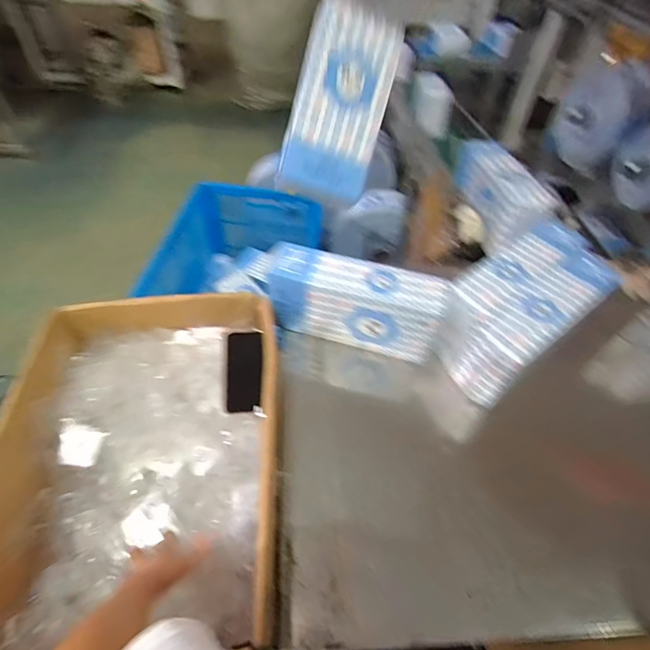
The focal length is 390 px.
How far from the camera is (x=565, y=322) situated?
2.162 ft

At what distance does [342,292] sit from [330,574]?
429 millimetres

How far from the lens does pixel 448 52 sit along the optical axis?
84.59 inches

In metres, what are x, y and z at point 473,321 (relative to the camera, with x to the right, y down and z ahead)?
(0.250, -0.006, 0.661)

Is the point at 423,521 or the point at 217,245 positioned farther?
the point at 217,245

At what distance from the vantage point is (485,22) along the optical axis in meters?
2.097

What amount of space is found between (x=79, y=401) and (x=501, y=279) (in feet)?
2.535

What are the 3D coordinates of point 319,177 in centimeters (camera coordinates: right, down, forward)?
(-1.0, -27.7, 74.1)

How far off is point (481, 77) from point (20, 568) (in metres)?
2.613

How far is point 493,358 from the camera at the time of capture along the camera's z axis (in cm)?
64.2

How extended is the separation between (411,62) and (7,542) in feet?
7.058

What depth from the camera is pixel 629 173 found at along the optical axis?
5.071ft

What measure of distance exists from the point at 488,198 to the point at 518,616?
2.510ft

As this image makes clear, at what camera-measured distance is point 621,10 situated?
1.374 meters

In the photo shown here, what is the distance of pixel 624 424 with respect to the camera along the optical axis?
96.5 centimetres

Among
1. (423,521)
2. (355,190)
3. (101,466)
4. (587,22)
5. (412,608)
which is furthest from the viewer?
(587,22)

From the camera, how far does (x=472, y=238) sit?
0.909 meters

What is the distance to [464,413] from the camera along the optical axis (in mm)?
779

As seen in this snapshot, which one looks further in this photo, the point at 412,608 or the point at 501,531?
the point at 501,531

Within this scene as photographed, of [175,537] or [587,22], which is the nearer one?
[175,537]

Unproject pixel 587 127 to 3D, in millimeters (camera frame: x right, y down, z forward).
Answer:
(1082, -816, 1624)

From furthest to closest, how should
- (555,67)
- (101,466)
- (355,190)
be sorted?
(555,67) → (355,190) → (101,466)

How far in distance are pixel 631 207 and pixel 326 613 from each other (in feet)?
6.237
